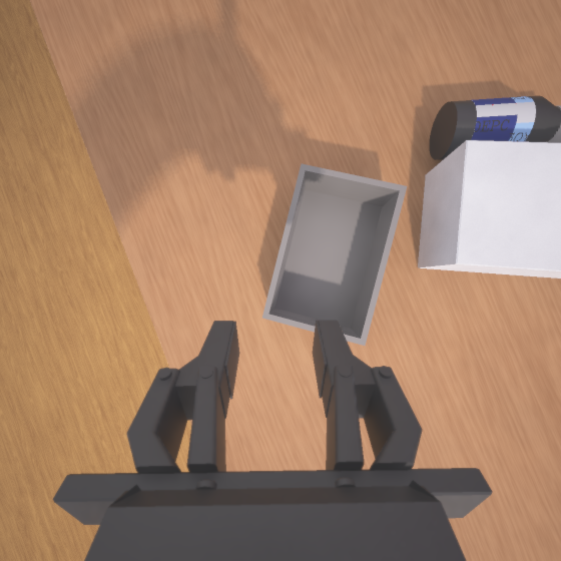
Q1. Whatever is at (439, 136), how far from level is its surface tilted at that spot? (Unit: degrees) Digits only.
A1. 90

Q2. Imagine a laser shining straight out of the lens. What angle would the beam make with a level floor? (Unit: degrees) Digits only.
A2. 85

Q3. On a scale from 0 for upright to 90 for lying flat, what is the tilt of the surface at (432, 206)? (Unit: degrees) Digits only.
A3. 0

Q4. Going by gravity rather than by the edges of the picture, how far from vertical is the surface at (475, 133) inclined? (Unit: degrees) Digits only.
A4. 54

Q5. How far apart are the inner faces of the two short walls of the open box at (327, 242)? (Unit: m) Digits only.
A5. 0.127

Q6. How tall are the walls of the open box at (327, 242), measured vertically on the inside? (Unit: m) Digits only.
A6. 0.045

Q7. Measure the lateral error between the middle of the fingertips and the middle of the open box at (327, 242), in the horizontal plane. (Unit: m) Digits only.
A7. 0.064

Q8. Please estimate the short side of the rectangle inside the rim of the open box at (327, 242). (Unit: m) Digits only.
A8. 0.080

